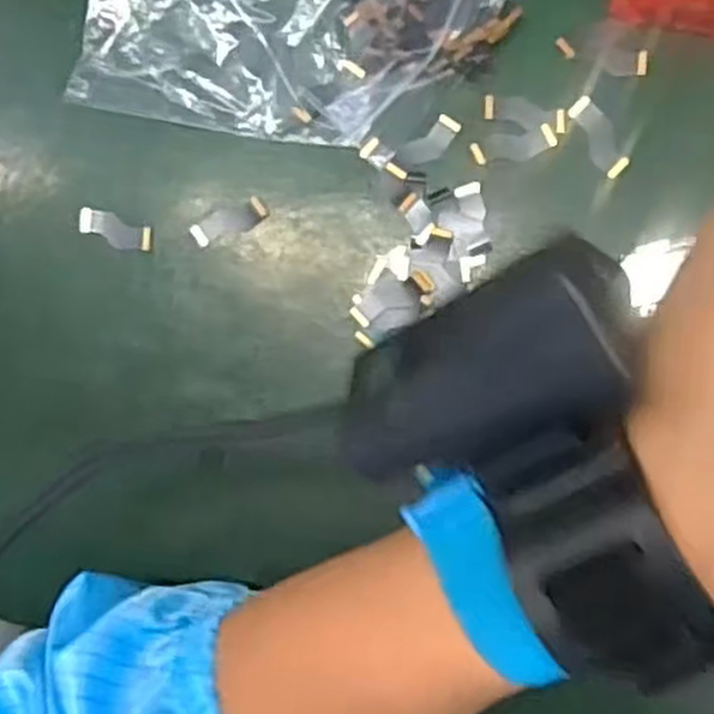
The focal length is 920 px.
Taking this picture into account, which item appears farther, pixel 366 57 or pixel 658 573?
pixel 366 57

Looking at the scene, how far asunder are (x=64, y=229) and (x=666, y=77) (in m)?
0.212

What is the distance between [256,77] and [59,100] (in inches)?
2.89

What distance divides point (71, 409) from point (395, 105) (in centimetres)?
15.5

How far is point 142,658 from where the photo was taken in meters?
0.260

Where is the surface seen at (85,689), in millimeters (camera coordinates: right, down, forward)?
(-70, 86, 248)

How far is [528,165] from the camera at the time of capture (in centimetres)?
29.6

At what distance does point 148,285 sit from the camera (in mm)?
323

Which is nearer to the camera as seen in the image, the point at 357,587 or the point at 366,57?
the point at 357,587

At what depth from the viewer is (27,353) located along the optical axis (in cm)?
33.4

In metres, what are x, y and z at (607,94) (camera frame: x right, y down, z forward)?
(0.082, -0.086, 0.291)

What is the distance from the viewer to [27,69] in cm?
33.3

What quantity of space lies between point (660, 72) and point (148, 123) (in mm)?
174

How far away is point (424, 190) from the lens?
0.303 m

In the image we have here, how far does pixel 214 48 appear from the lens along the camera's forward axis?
314mm

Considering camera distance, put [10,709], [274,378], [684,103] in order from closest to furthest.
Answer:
[10,709] → [684,103] → [274,378]

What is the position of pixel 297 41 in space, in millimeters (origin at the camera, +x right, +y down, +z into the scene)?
(-20, -108, 311)

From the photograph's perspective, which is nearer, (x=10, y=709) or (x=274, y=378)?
(x=10, y=709)

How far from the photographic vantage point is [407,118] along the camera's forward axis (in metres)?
0.302

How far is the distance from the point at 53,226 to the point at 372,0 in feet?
0.451

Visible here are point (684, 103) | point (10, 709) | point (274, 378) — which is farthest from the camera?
point (274, 378)

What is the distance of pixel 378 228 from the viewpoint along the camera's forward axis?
1.006 ft

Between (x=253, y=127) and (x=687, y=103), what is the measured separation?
0.470 ft
